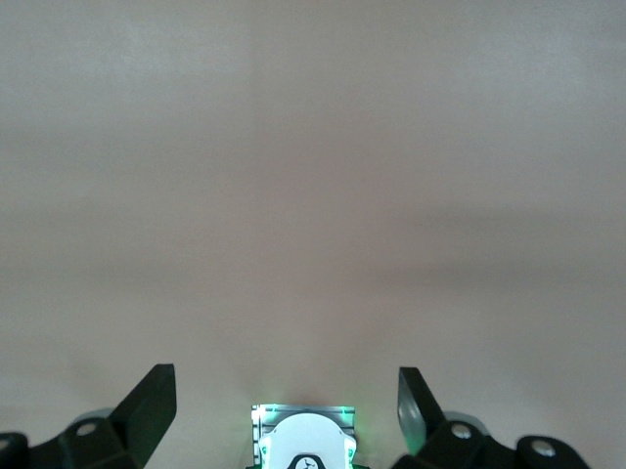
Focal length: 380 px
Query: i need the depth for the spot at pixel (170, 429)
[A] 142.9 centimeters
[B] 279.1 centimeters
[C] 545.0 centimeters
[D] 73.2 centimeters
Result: D
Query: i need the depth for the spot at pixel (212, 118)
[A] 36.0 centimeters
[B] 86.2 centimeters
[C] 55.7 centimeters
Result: C
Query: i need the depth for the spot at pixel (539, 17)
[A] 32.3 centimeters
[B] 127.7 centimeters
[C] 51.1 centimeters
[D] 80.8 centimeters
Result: C
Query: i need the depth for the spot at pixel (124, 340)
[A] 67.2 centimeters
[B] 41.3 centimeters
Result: A
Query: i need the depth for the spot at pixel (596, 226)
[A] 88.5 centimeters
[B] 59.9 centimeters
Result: B
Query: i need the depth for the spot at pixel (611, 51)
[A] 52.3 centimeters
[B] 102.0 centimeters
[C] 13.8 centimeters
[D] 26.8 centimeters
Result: A
